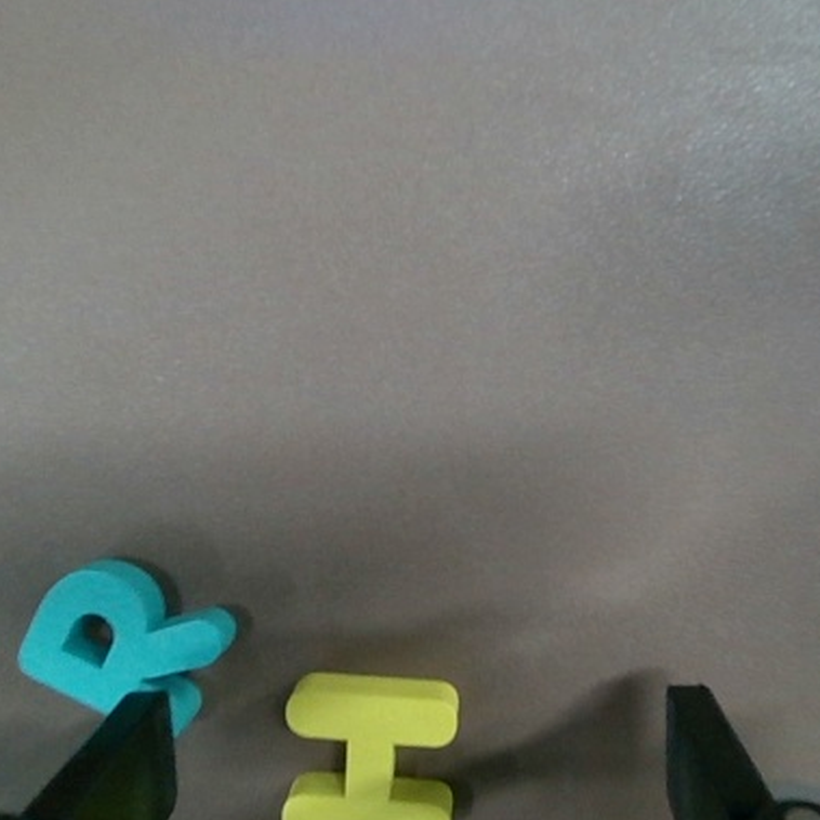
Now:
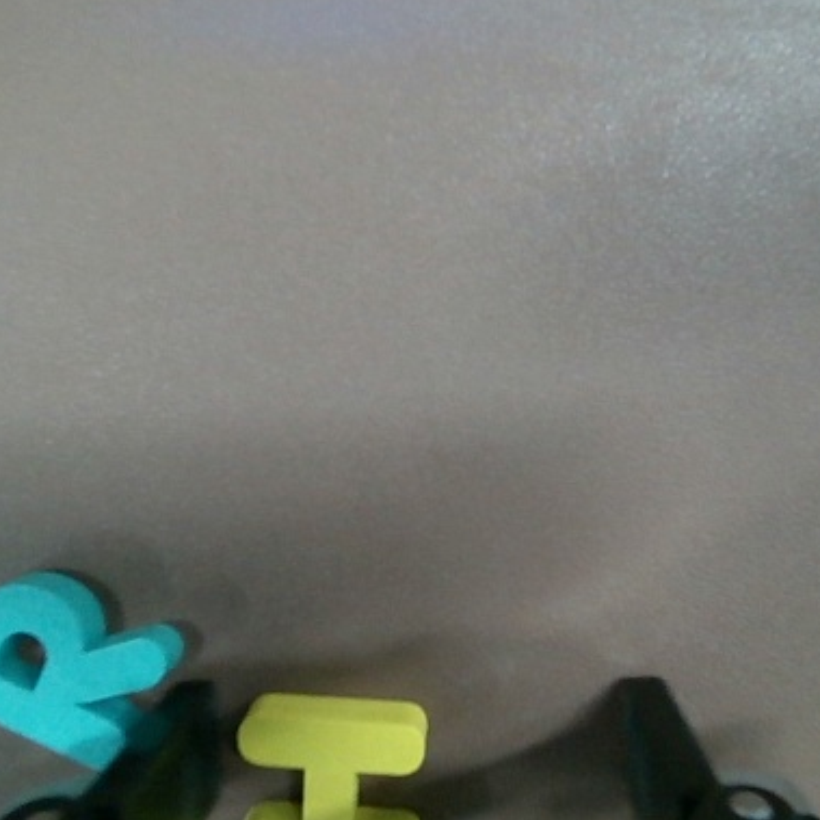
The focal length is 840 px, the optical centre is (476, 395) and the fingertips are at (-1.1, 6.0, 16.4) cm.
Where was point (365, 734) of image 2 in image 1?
[401, 709]
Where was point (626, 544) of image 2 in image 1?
[641, 536]
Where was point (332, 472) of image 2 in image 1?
[372, 470]
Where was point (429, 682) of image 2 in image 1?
[461, 662]
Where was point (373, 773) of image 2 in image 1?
[409, 745]
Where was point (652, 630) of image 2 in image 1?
[666, 616]
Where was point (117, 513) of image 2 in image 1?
[177, 507]
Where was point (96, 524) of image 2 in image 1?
[158, 516]
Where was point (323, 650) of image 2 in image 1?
[365, 630]
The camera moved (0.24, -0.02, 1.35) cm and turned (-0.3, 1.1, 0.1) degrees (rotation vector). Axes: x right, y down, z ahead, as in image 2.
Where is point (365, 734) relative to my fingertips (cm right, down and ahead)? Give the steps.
In image 1: (401, 709)
Lens distortion: small
Corrected for the turn = (401, 709) rotated by (0.3, -1.1, -0.1) degrees = (385, 705)
Parallax in y = 705 - 734 = -29 px
Pixels from centre = 705 - 395 = 310 px
Depth = (focal length · move down - pixels from centre · move ahead) / parallax = (840 · (-0.02) - 310 · 1.35) / (-29) = (-16.8 - 418.5) / (-29) = -435.3 / (-29) = 15.0 cm
Right of the camera = (x - centre x) · depth / focal length = (365 - 476) · 15.0 / 840 = -2.0 cm
Down from the camera = (y - centre y) · depth / focal length = (734 - 395) · 15.0 / 840 = 6.1 cm
From the fingertips = (right, down, depth) - fingertips = (-2.0, 6.1, 15.0) - (-1.1, 6.0, 16.4) = (-0.9, 0.1, -1.4) cm
Would closing now pinch that exact spot? yes
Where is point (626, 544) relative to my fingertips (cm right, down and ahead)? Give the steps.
In image 1: (641, 536)
Lens distortion: small
Corrected for the turn = (641, 536) rotated by (0.3, -1.1, -0.1) degrees = (624, 531)
Parallax in y = 531 - 544 = -13 px
Pixels from centre = 531 - 395 = 136 px
Depth = (focal length · move down - pixels from centre · move ahead) / parallax = (840 · (-0.02) - 136 · 1.35) / (-13) = (-16.8 - 183.6) / (-13) = -200.4 / (-13) = 15.4 cm
Right of the camera = (x - centre x) · depth / focal length = (626 - 476) · 15.4 / 840 = 2.8 cm
Down from the camera = (y - centre y) · depth / focal length = (544 - 395) · 15.4 / 840 = 2.7 cm
From the fingertips = (right, down, depth) - fingertips = (2.8, 2.7, 15.4) - (-1.1, 6.0, 16.4) = (3.9, -3.3, -1.0) cm
Would closing now pinch that exact spot? no
